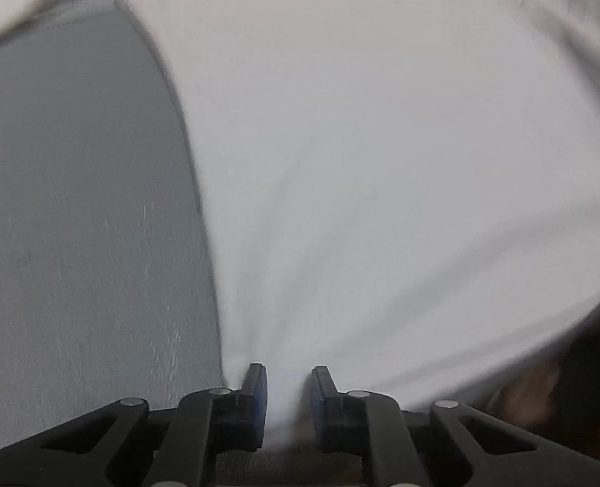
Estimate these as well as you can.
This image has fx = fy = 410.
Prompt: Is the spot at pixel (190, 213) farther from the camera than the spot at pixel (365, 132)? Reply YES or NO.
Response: NO

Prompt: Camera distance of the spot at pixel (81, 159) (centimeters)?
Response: ~19.2 centimetres

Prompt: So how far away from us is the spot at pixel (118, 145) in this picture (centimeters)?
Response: ~19.9 centimetres

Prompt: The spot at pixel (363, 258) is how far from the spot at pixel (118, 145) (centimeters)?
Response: ~14.3 centimetres

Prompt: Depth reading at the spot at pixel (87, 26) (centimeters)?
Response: ~23.2 centimetres

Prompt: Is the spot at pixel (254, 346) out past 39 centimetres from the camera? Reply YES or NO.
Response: NO

